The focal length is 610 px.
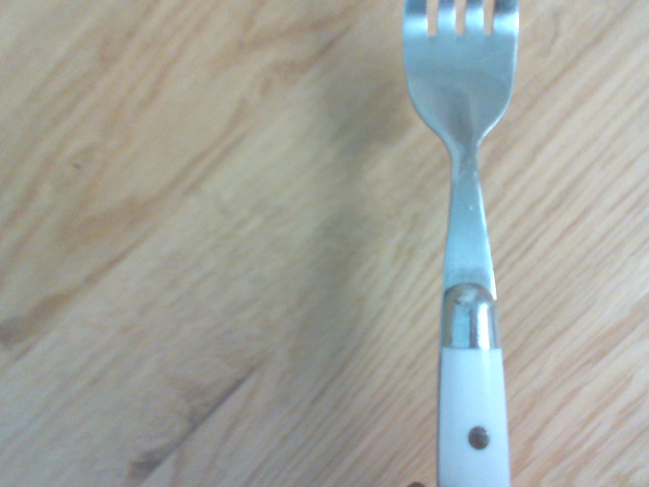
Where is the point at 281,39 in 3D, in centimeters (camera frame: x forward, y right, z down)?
(18.1, -1.3, -5.8)

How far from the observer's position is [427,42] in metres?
0.15

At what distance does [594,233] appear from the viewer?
170 mm

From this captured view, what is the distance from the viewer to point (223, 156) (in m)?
0.18

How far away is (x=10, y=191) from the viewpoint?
0.18 metres

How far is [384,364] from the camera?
0.17 m

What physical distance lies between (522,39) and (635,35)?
0.102ft

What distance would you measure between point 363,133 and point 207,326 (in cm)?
7.1

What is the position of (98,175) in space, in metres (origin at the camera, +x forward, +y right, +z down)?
(0.181, -0.066, -0.018)

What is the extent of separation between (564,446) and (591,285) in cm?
4.4

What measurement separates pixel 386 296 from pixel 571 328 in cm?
5.0

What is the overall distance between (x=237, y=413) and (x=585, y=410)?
0.312 feet

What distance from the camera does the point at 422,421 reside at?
169 millimetres

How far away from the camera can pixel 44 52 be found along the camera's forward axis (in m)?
0.18

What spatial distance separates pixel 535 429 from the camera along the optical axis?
16.8 centimetres

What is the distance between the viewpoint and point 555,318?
0.555 feet

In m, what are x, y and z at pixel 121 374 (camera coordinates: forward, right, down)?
(0.177, -0.058, 0.039)

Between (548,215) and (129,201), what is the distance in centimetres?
11.9
